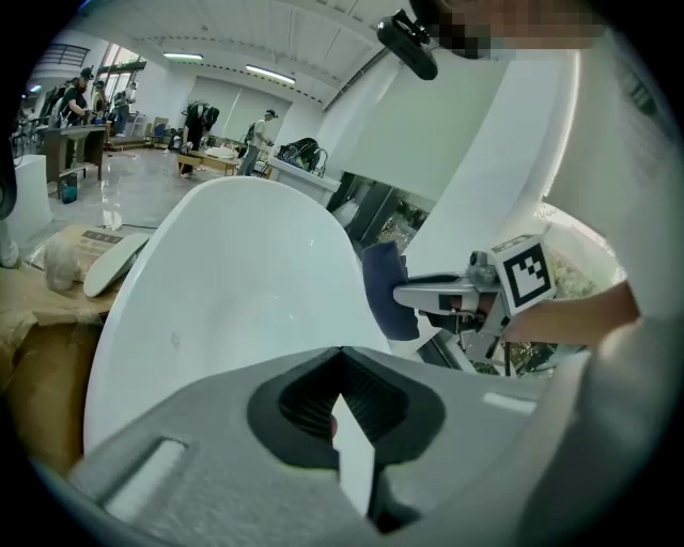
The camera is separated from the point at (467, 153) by 34 cm.
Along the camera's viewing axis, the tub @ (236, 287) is 75 cm out.
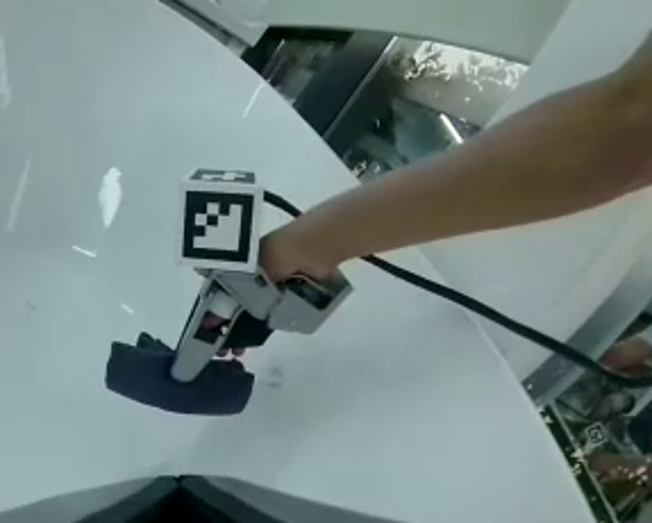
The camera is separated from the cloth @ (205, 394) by 31 cm.
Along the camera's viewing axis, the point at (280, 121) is 64 cm out.
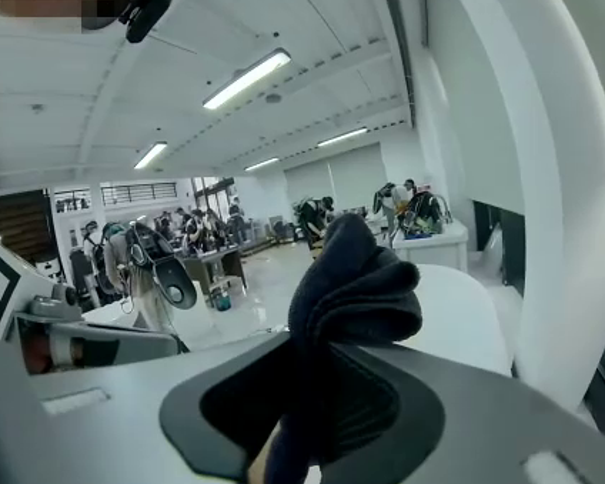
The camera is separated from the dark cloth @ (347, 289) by 10 cm.
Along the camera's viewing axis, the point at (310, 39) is 175 cm out.
